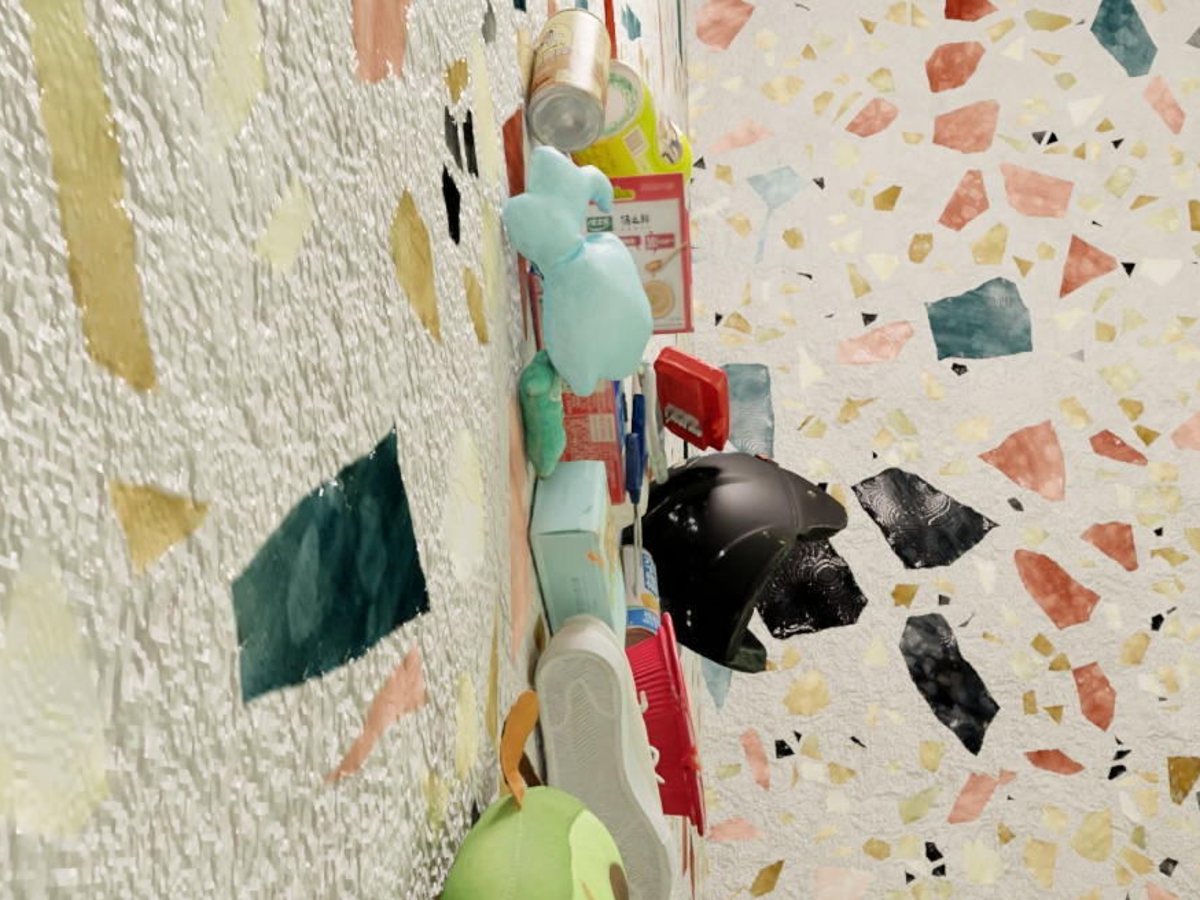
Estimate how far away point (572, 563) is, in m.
0.93
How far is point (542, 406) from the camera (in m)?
0.87
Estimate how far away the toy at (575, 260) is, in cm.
86.9
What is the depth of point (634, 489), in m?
1.03
